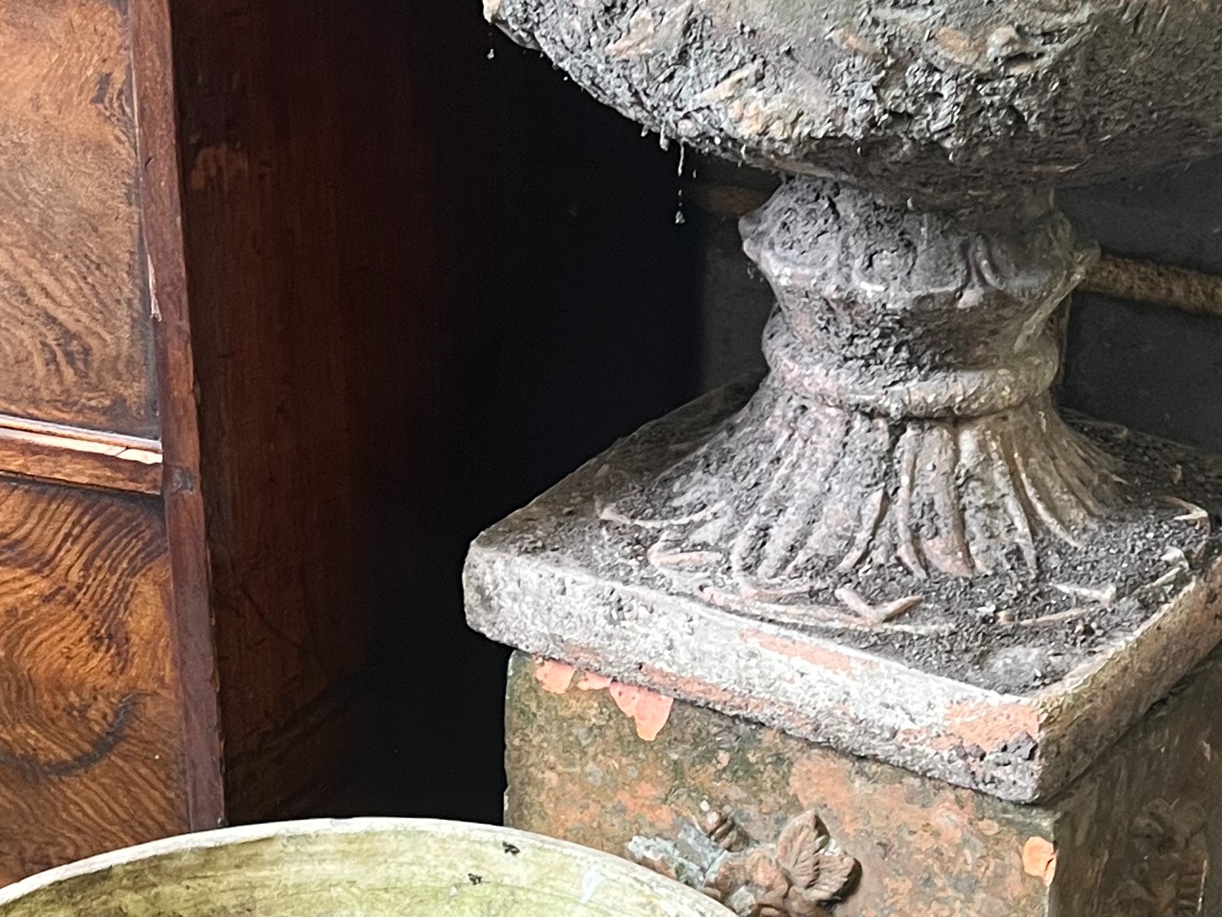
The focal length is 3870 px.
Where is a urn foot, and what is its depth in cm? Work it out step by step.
Position in the image: (906, 429)
Edge pixels: (616, 497), (1201, 514)
Span in the image = sqrt((1201 - 616)^2 + (514 - 497)^2) = 585 px
Actual span ≈ 24.2 cm
Distance = focal length * actual span / span in the image = 3870 * 24.2 / 585 = 160.1 cm
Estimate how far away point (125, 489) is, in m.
1.59
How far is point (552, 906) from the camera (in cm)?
157.7
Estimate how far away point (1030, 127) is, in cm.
141.6
